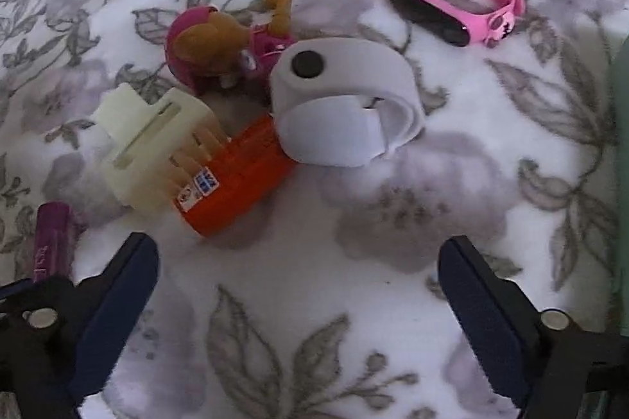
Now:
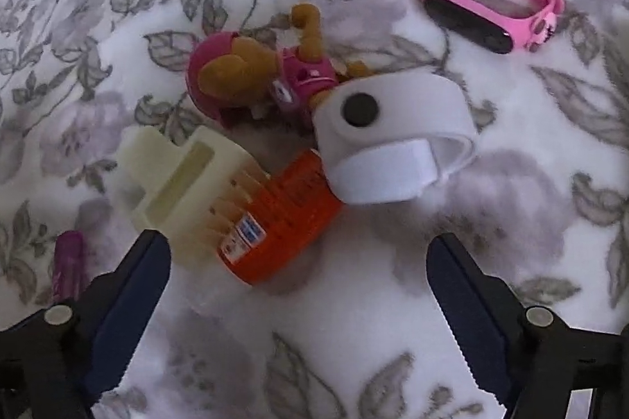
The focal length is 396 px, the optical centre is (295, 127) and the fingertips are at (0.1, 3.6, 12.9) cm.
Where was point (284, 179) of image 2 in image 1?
[242, 138]
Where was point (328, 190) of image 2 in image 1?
[279, 148]
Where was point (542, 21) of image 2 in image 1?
[499, 18]
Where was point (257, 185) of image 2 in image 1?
[217, 144]
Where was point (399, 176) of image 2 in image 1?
[345, 139]
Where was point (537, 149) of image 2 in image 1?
[485, 134]
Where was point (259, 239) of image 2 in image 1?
[213, 189]
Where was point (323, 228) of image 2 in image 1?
[274, 186]
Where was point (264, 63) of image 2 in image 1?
[236, 35]
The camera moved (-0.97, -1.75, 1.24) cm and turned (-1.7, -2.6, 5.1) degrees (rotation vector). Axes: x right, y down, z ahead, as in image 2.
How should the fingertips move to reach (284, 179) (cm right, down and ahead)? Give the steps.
Match in image 1: (242, 138)
Lens distortion: small
Corrected for the turn = (242, 138) rotated by (1.7, 2.6, -5.1) degrees = (261, 130)
Shift in y = 130 − 179 = -49 px
Pixels from centre = 130 − 127 = 3 px
Depth = (focal length × move down − pixels from centre × move ahead) ÷ shift = (396 × (-1.75) − 3 × 1.24) ÷ (-49) = (-693 − 3.72) ÷ (-49) = -696.72 ÷ (-49) = 14.2 cm
Right of the camera = (x − centre x) × depth ÷ focal length = (284 − 295) × 14.2 ÷ 396 = -0.4 cm
Down from the camera = (y − centre y) × depth ÷ focal length = (179 − 127) × 14.2 ÷ 396 = 1.9 cm
Offset = (right, down, depth) − fingertips = (-0.4, 1.9, 14.2) − (0.1, 3.6, 12.9) = (-0.5, -1.7, 1.3) cm
Between the fingers? no
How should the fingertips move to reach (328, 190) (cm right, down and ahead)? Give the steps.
Match in image 1: (279, 148)
Lens distortion: small
Corrected for the turn = (279, 148) rotated by (1.7, 2.6, -5.1) degrees = (298, 137)
Shift in y = 137 − 190 = -53 px
Pixels from centre = 137 − 127 = 10 px
Depth = (focal length × move down − pixels from centre × move ahead) ÷ shift = (396 × (-1.75) − 10 × 1.24) ÷ (-53) = (-693 − 12.4) ÷ (-53) = -705.4 ÷ (-53) = 13.3 cm
Right of the camera = (x − centre x) × depth ÷ focal length = (328 − 295) × 13.3 ÷ 396 = 1.1 cm
Down from the camera = (y − centre y) × depth ÷ focal length = (190 − 127) × 13.3 ÷ 396 = 2.1 cm
Offset = (right, down, depth) − fingertips = (1.1, 2.1, 13.3) − (0.1, 3.6, 12.9) = (1.0, -1.5, 0.4) cm
Between the fingers? maybe
